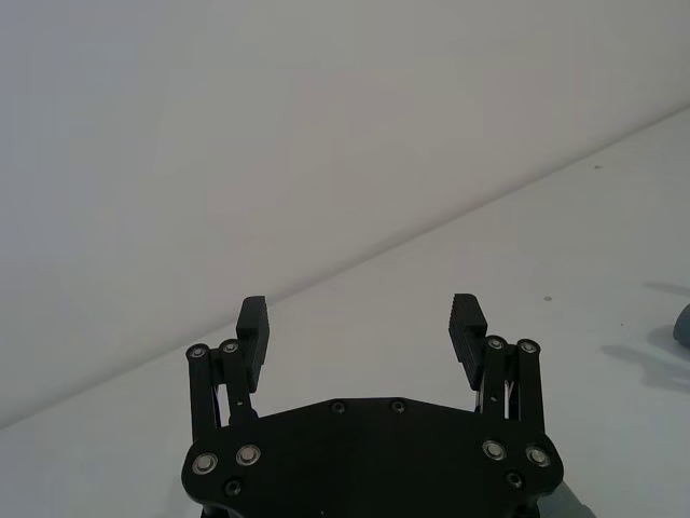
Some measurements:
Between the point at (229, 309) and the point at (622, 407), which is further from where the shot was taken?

the point at (229, 309)

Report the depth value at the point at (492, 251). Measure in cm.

about 43.4 centimeters

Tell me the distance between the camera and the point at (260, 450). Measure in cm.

about 9.8 centimeters

